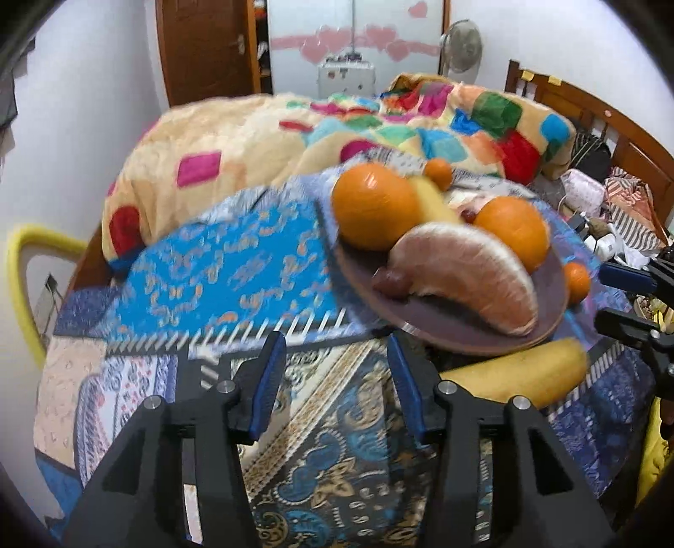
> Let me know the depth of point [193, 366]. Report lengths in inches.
5.5 inches
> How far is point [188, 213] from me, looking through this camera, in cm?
39.2 centimetres
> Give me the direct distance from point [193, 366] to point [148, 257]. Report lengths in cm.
14.8 centimetres
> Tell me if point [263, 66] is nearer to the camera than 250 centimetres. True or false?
True
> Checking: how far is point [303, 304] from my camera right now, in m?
0.171 metres
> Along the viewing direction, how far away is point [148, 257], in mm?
215 millimetres
